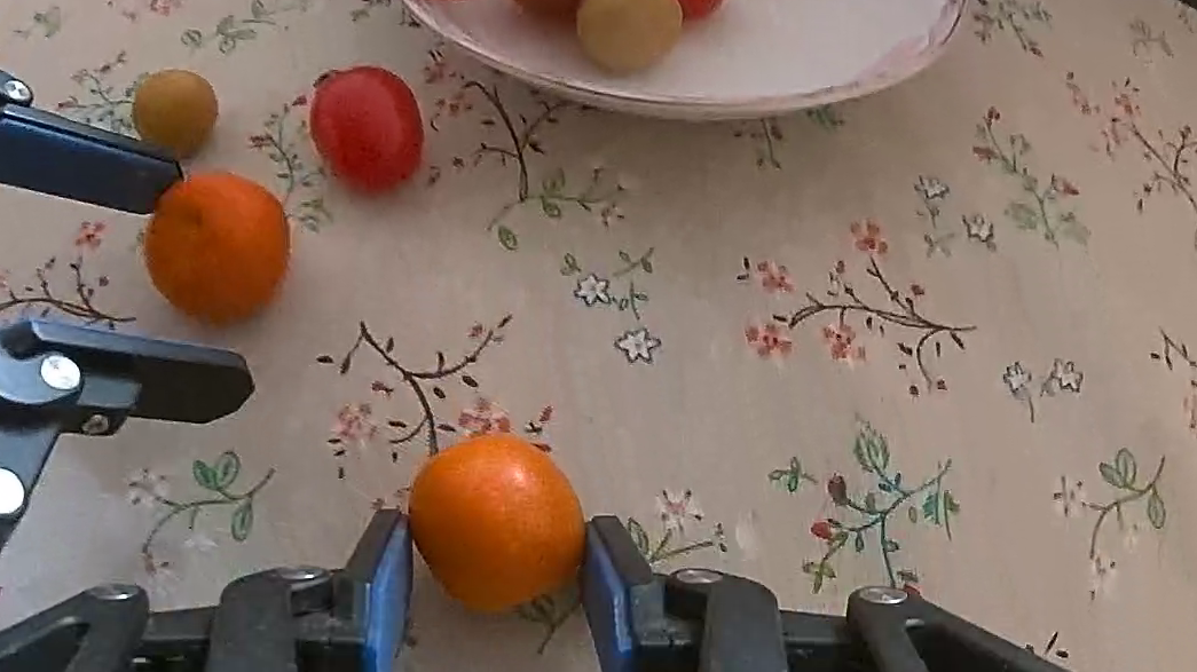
Numbering the items starting from the image's left edge, which gets number 1, the red tomato located at x=367, y=117 or the tan round fruit located at x=175, y=107?
=> the tan round fruit
Scanning the image from left to right, is the tan round fruit located at x=175, y=107 passed before the red tomato located at x=367, y=117?
=> yes
To centre the floral cloth located at x=965, y=333 in view, should the wrist camera pan right or left?
=> right
